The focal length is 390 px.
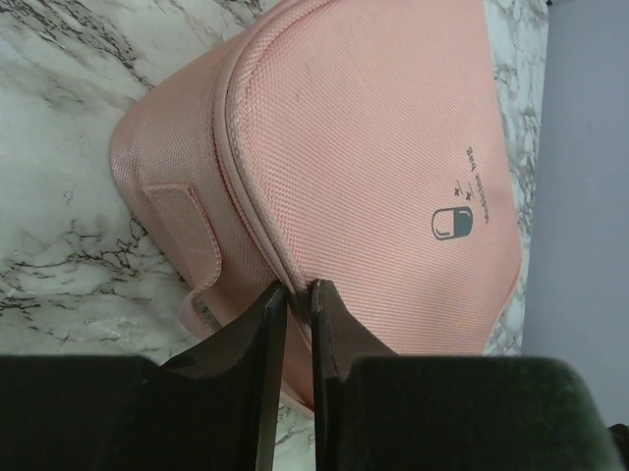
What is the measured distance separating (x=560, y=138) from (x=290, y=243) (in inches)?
31.35

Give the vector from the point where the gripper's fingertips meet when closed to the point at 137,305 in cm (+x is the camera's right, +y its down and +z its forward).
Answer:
(-8.0, 1.3, 3.6)

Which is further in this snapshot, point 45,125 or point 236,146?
point 45,125

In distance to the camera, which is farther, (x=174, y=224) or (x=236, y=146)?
(x=174, y=224)

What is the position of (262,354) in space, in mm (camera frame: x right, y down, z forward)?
(-12, 25, 83)

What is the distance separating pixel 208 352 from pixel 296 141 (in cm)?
7.6

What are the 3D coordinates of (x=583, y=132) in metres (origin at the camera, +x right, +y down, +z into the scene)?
(0.497, -0.202, 0.714)

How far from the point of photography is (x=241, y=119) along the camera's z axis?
0.365ft

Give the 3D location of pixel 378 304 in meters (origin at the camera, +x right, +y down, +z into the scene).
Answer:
(0.027, 0.028, 0.170)

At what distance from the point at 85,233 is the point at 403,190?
14.1 centimetres

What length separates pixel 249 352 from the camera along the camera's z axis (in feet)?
0.256

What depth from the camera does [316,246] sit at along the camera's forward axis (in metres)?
0.140

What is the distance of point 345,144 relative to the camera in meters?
0.145

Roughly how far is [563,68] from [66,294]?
2.963 ft

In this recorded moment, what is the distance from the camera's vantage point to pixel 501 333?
24.74 inches

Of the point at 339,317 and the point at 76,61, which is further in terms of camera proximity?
the point at 76,61

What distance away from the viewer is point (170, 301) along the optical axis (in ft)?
0.651

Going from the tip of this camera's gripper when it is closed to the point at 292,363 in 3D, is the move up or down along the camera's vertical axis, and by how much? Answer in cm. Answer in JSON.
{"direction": "down", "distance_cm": 3.2}

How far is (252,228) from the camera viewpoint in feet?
0.410

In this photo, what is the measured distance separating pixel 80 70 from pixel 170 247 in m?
0.084

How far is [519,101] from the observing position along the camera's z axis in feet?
2.037

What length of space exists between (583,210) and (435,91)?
0.674 m

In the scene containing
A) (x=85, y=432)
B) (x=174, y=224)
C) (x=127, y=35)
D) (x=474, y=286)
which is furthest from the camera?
(x=474, y=286)

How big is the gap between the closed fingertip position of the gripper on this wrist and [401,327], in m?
0.063

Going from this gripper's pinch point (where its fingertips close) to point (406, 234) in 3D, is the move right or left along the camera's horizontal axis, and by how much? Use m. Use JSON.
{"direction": "right", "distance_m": 0.048}

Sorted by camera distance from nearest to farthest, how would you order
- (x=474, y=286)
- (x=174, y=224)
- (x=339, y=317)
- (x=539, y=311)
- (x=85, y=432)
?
(x=85, y=432), (x=339, y=317), (x=174, y=224), (x=474, y=286), (x=539, y=311)

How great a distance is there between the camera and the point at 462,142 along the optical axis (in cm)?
20.7
